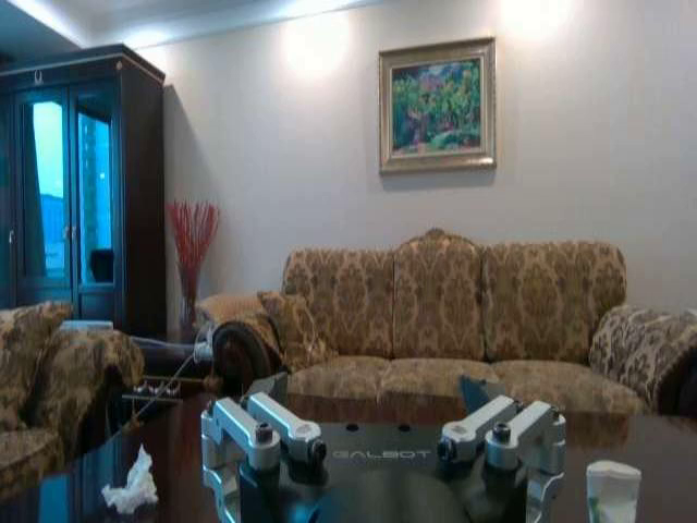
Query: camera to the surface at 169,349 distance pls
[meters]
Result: around 2.08 meters
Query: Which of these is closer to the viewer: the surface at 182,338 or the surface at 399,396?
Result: the surface at 399,396
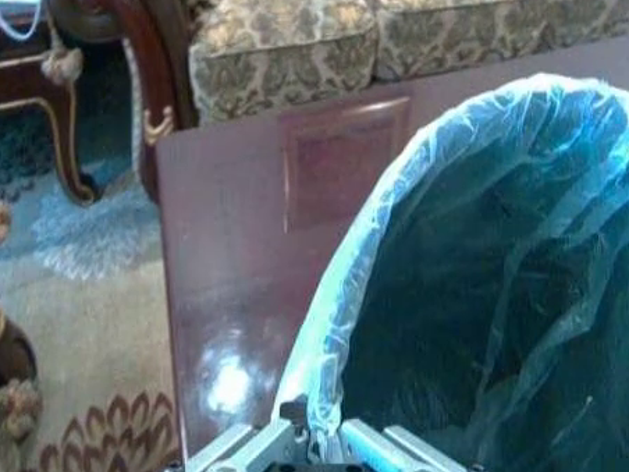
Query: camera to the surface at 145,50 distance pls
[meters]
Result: around 1.14 meters
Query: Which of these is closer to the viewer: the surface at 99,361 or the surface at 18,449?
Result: the surface at 18,449
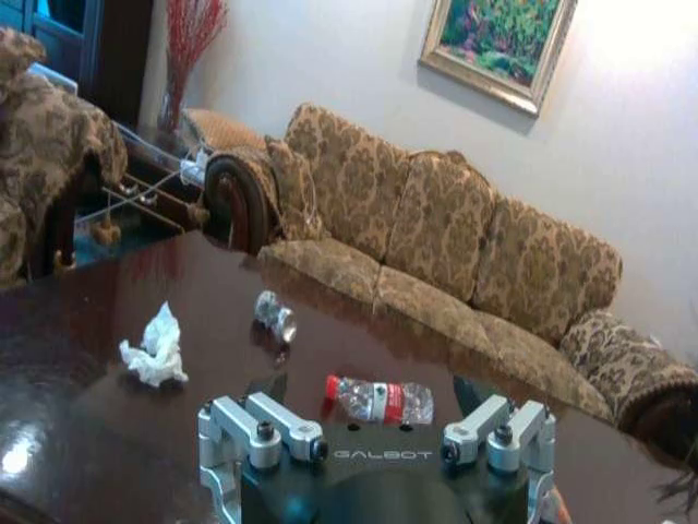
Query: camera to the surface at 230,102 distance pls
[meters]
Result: around 2.39 meters
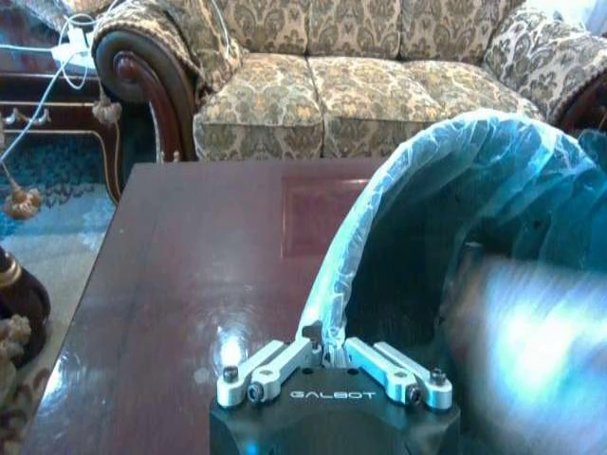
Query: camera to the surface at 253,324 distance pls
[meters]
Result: around 0.55 meters
